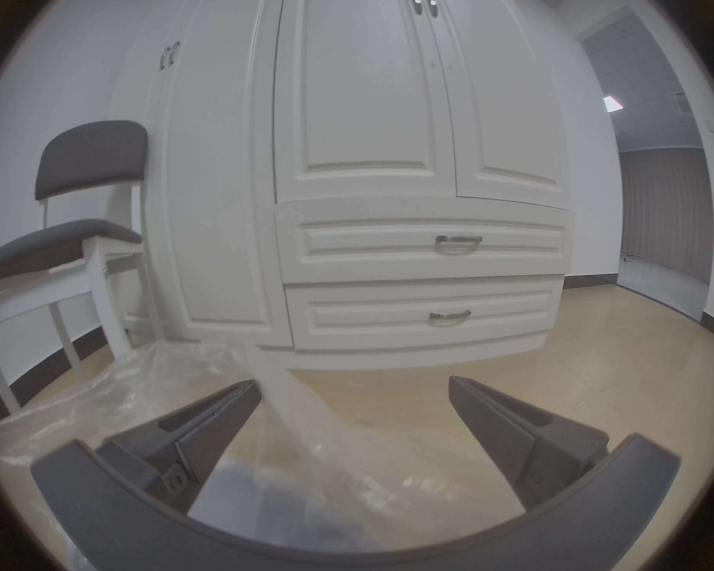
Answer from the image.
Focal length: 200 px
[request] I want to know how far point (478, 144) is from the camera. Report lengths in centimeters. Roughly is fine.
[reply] Somewhere near 37 cm.
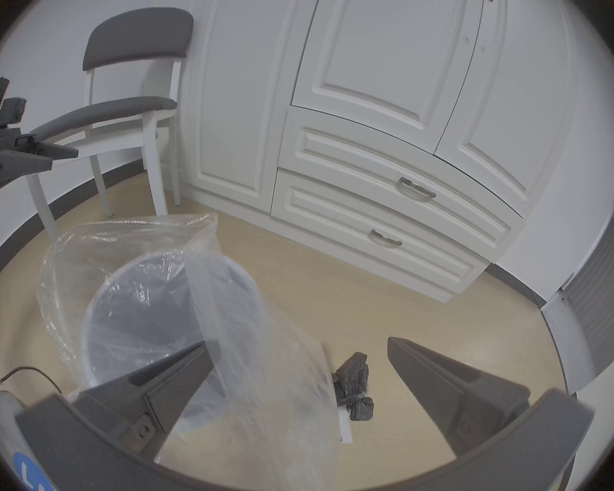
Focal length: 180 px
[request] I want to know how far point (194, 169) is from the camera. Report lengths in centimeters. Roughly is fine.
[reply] Somewhere near 63 cm.
